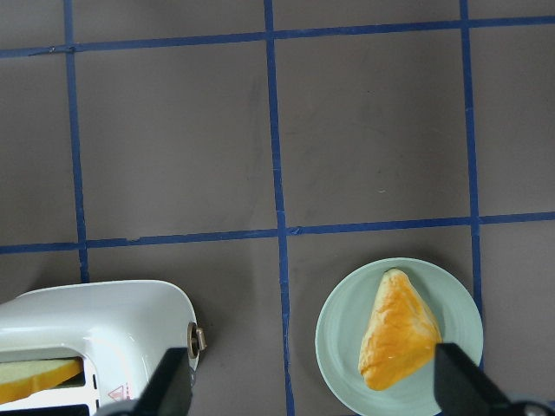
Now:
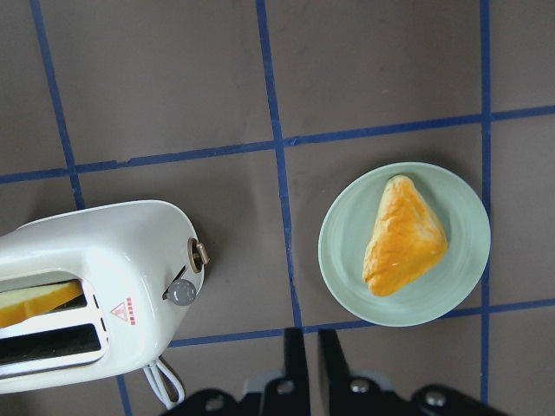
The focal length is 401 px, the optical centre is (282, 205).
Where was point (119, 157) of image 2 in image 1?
[129, 235]
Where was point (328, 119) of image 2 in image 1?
[329, 212]
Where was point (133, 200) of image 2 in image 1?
[138, 278]
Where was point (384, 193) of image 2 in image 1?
[380, 286]
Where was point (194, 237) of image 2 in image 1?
[194, 321]
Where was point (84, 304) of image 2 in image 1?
[82, 383]
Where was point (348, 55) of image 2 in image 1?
[349, 158]
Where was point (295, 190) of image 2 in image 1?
[295, 277]
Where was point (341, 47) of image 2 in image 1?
[343, 150]
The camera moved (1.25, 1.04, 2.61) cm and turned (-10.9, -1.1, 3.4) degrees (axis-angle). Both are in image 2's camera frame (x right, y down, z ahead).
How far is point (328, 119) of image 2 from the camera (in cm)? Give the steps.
Same point in image 1: (329, 212)
Lens distortion: small
Without the rotation = (329, 212) rotated by (10.9, 1.1, -3.4) degrees = (336, 132)
Disparity in y = 132 - 119 = 13 px
Pixels from centre = 132 - 205 = -73 px
Depth = (focal length * move down - pixels from centre * move ahead) / disparity = (401 * 1.04 - (-73) * 2.61) / 13 = (417.04 - (-190.53)) / 13 = 607.57 / 13 = 46.7 cm
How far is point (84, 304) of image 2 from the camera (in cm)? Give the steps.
Same point in image 1: (82, 383)
Lens distortion: small
Without the rotation = (82, 383) rotated by (10.9, 1.1, -3.4) degrees = (112, 307)
Disparity in x = 112 - 84 = 28 px
Pixels from centre = 112 - 282 = -170 px
Depth = (focal length * move right - pixels from centre * move ahead) / disparity = (401 * 1.25 - (-170) * 2.61) / 28 = (501.25 - (-443.7)) / 28 = 944.95 / 28 = 33.7 cm
